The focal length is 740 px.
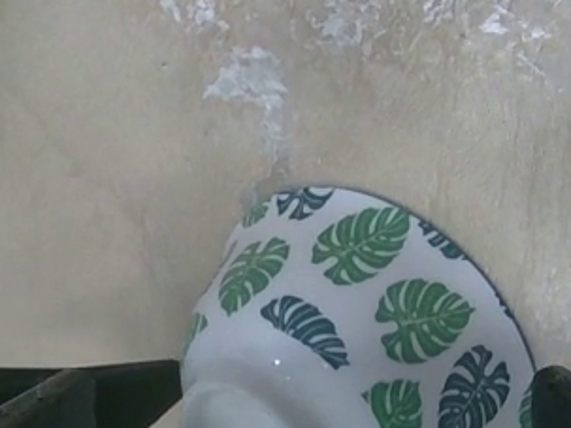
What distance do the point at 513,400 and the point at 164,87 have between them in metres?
0.145

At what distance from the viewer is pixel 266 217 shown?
22.4cm

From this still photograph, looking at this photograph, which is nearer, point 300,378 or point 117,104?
point 300,378

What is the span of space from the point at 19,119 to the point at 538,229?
0.218m

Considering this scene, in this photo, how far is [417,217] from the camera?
19.9cm

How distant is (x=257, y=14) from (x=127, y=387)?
13.0 cm

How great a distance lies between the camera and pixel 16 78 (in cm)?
30.0

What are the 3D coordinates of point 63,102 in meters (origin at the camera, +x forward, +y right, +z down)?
(0.287, -0.083, -0.041)

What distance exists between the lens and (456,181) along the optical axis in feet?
0.621

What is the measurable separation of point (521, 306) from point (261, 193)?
0.089 m

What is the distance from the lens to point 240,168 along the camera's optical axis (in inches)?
9.38

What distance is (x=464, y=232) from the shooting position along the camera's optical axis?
193 millimetres

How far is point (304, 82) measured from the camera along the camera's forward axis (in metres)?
0.210

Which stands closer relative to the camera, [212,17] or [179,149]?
[212,17]

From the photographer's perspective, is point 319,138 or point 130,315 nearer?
point 319,138

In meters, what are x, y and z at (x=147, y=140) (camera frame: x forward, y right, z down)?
(0.263, -0.047, -0.025)

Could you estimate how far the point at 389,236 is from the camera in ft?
0.650

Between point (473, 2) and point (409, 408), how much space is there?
0.096 m

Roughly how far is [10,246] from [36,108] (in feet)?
0.285

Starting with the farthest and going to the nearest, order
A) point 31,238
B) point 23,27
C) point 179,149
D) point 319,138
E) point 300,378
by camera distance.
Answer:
point 31,238 → point 23,27 → point 179,149 → point 319,138 → point 300,378

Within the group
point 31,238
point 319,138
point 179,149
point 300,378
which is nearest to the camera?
point 300,378

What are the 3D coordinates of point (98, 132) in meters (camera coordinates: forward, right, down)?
(0.279, -0.068, -0.029)

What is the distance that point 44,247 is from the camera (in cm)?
33.8
